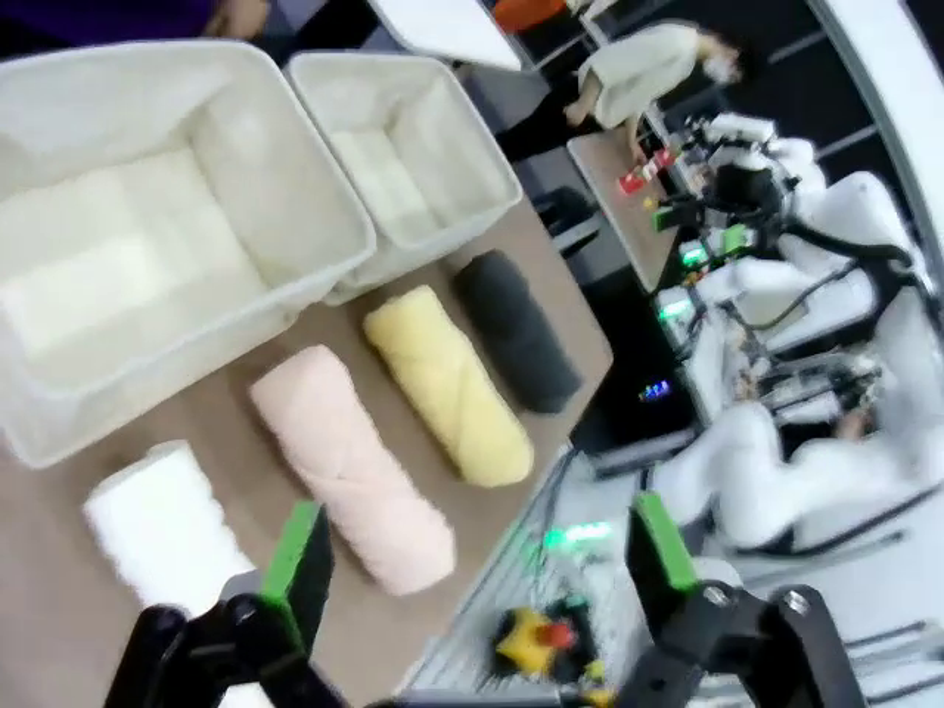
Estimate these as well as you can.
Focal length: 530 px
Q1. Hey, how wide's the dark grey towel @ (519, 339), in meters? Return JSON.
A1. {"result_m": 0.086}

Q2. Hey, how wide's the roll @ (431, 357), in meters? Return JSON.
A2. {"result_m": 0.079}

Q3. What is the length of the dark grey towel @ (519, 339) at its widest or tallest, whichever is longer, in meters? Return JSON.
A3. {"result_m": 0.219}

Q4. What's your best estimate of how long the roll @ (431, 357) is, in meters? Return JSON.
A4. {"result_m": 0.220}

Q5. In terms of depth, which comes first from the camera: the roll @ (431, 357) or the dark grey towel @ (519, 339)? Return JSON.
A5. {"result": "roll"}

